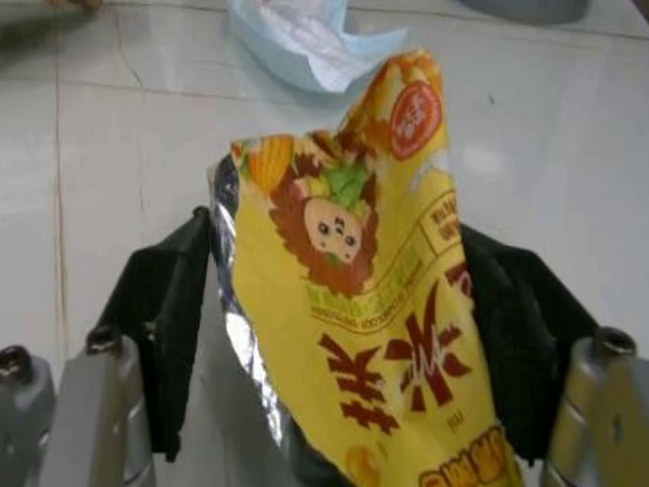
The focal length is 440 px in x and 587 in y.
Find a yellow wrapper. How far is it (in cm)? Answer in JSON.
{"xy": [353, 282], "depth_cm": 10.5}
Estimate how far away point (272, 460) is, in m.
0.107
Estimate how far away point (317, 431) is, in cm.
8.6
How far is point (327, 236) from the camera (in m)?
0.111
